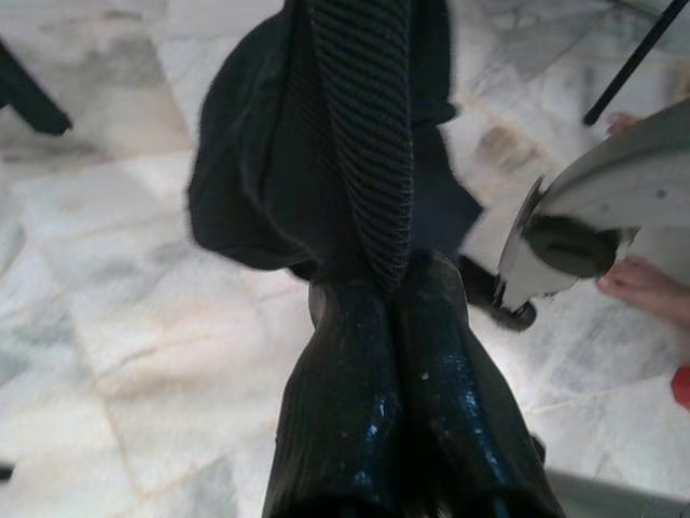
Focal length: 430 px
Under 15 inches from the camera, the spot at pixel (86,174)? No.
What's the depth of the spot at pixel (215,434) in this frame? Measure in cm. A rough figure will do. The camera is 67 centimetres from the spot at pixel (215,434).
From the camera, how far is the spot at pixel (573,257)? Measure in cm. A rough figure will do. Its depth is about 39 centimetres.
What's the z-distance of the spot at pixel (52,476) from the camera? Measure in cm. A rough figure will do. I'd say 63 centimetres.
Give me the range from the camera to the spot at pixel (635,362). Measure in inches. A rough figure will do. Close to 30 inches.
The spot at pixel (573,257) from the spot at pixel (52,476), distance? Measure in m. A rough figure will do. I'd say 0.75 metres.
